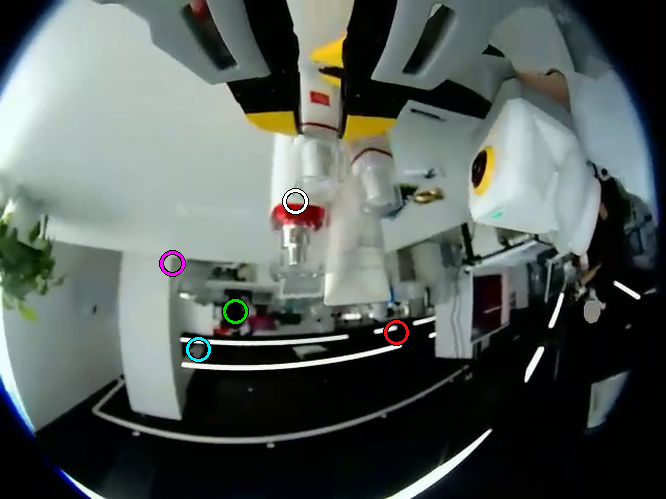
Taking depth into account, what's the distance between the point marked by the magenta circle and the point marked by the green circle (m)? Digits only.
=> 1.84
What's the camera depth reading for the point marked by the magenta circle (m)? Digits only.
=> 2.23
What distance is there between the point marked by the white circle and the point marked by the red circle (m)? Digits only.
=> 5.03
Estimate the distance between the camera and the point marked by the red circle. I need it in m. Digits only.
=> 4.37
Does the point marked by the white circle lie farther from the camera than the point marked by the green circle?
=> no
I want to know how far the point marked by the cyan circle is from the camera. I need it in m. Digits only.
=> 3.27
